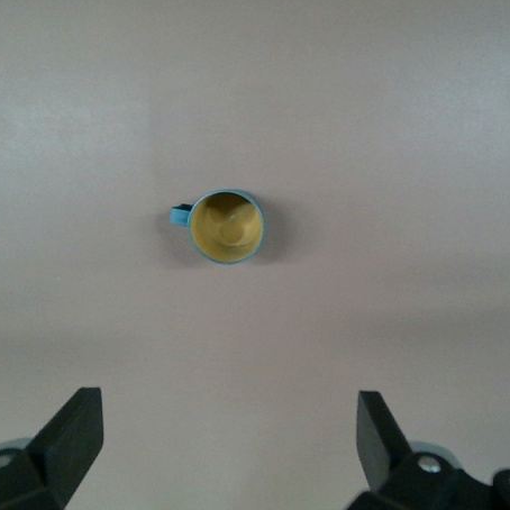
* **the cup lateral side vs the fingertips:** left
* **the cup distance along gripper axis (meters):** 0.41
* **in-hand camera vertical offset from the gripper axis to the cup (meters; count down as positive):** -0.04
